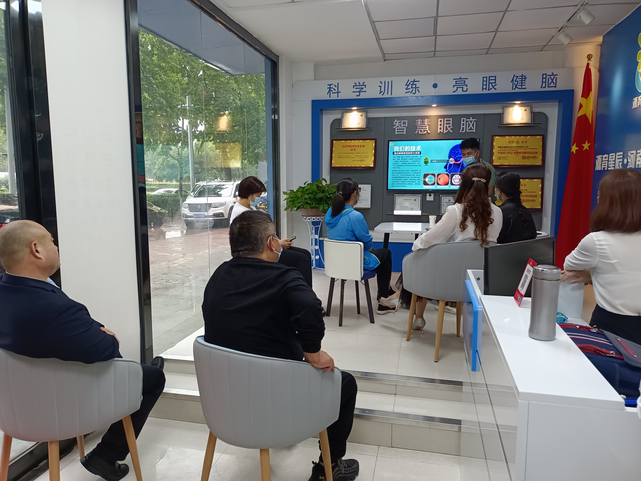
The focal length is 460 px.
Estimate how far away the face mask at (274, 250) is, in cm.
210.0
